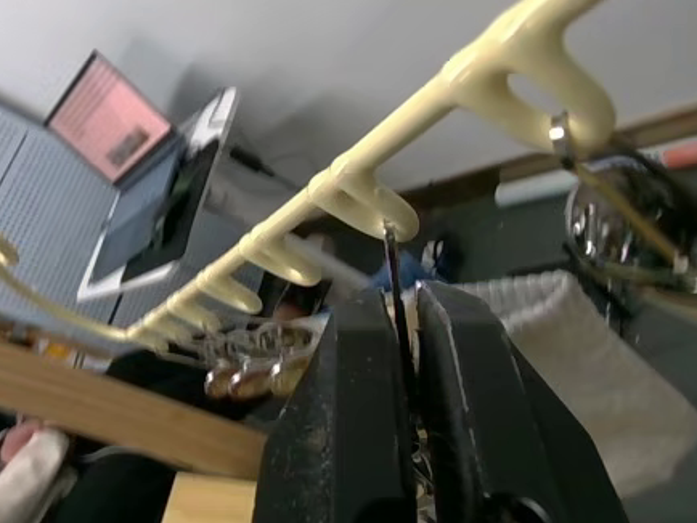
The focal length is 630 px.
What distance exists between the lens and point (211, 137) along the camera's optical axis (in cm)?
112.8

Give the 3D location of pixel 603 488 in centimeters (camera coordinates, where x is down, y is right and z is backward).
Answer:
(2.3, 2.6, -6.4)

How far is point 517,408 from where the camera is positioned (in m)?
0.069

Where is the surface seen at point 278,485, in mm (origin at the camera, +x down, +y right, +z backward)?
(23, -7, -65)

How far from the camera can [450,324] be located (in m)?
0.081

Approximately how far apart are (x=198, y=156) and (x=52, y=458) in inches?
22.15

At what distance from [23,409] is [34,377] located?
2.7 centimetres

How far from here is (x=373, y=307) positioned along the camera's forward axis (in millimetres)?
88

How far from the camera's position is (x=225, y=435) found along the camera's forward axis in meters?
0.585

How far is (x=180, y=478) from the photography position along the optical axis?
2.152 feet

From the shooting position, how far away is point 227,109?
1120 mm

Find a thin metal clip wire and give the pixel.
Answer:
(400, 312)

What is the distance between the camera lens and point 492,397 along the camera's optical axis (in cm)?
6.9
